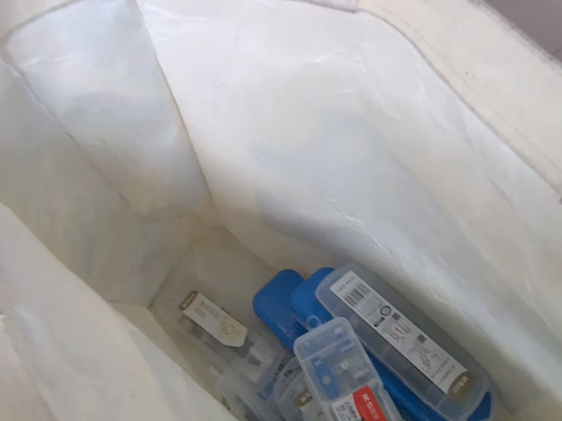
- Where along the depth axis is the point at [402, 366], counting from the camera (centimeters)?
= 31.8
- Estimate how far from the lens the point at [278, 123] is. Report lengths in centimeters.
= 29.7
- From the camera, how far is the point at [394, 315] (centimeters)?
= 33.7
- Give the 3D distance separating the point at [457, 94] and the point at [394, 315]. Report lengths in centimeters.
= 17.4
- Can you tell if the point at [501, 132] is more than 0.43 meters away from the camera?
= No.
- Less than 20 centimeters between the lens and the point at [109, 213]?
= No.
